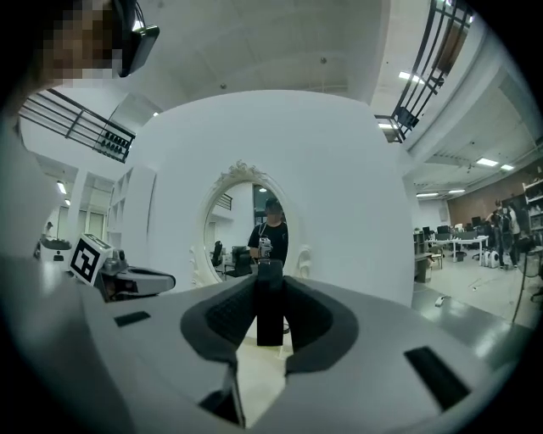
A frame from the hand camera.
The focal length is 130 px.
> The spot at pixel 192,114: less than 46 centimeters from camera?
No
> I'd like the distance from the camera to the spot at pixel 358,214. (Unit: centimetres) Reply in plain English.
Depth: 49.1 centimeters.
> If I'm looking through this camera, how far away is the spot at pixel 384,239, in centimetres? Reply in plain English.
It's 44.6 centimeters away.
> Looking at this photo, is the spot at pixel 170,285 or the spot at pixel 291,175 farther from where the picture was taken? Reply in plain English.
The more distant is the spot at pixel 291,175.
